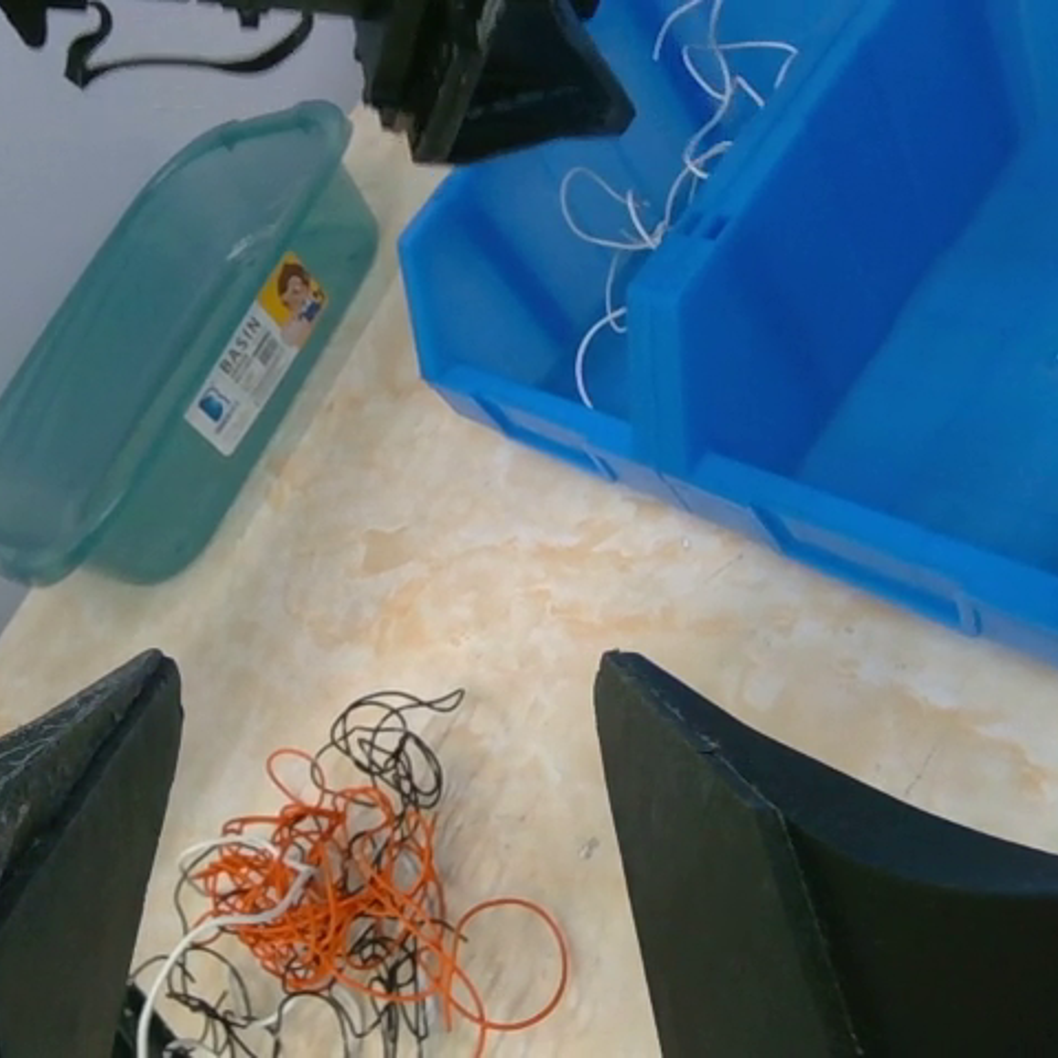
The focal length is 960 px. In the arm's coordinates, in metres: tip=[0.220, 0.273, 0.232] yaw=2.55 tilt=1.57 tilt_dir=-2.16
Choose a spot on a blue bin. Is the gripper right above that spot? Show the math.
Blue bin: at (951, 276)
Where the gripper would land: (814, 985)
Offset right in the image ≈ 0.126 m
Offset up in the image ≈ 0.241 m
Image right, in the arm's axes = (cos(yaw), sin(yaw)) = (cos(2.55), sin(2.55)) = (-0.830, 0.558)
Image up, in the arm's axes = (-sin(yaw), cos(yaw)) = (-0.558, -0.830)
Move = offset right × image right + offset up × image up = 0.126 × (-0.830, 0.558) + 0.241 × (-0.558, -0.830) = (-0.239, -0.130) m
Goal = tip + move = (0.220, 0.273) + (-0.239, -0.130) = (-0.019, 0.143) m
Distance to move = √((-0.239)² + (-0.130)²) = 0.272 m
Lined up (within 0.02 m)? 0.272 ≥ 0.02, so no
